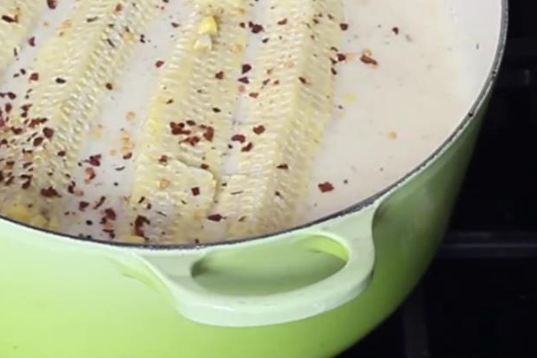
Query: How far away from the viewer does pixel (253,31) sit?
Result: ~85.6 centimeters
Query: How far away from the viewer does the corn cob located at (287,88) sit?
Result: ~82.2 centimeters
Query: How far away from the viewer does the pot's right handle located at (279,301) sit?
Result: ~68.0 centimeters
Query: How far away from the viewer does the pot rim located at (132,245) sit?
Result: ~68.5 centimeters
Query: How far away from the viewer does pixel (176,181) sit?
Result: ~78.9 centimeters
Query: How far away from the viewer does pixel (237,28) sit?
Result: ~85.5 centimeters
